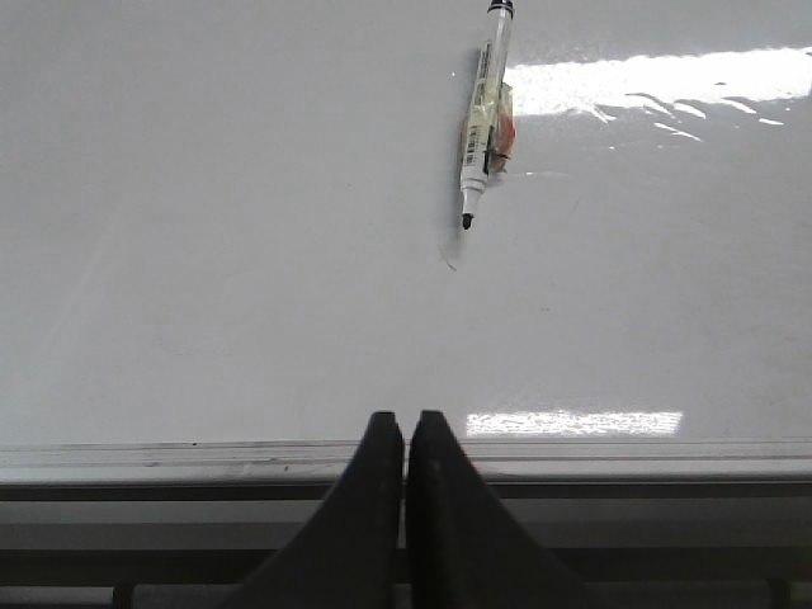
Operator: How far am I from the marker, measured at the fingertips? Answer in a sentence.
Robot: The distance separating the marker from the fingertips is 259mm.
